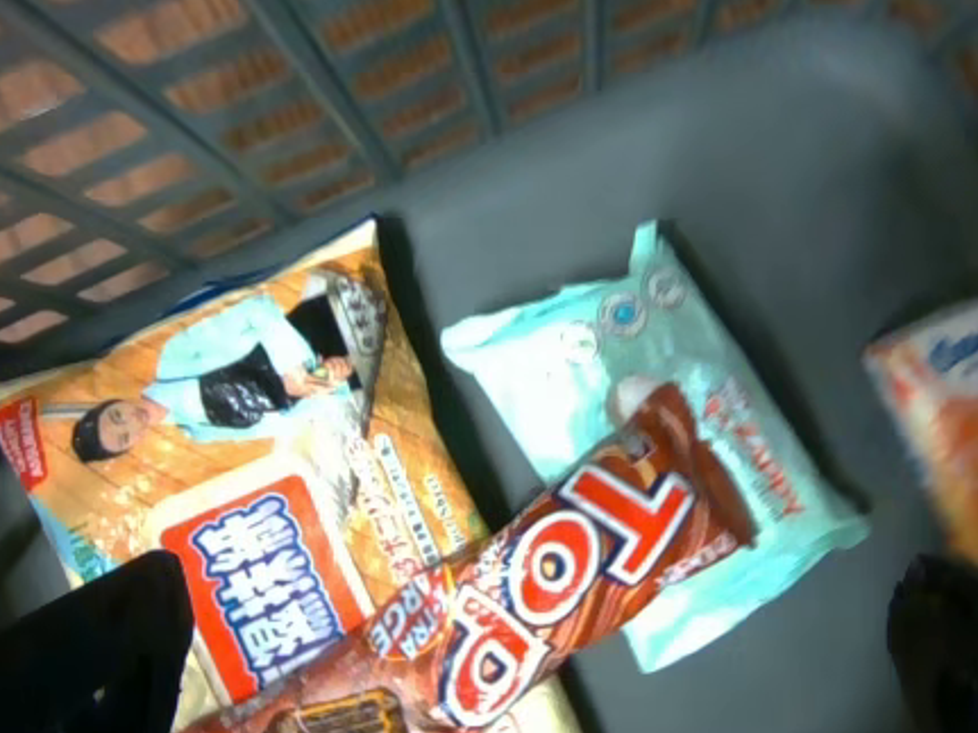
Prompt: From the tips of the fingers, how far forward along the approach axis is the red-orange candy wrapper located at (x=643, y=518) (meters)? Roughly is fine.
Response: 0.09 m

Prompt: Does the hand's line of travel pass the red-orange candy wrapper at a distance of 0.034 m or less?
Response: No

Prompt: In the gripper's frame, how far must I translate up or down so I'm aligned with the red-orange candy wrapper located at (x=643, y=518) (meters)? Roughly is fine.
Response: Down 0.07 m

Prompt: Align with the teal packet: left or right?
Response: Right

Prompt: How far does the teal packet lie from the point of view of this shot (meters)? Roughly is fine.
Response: 0.22 m

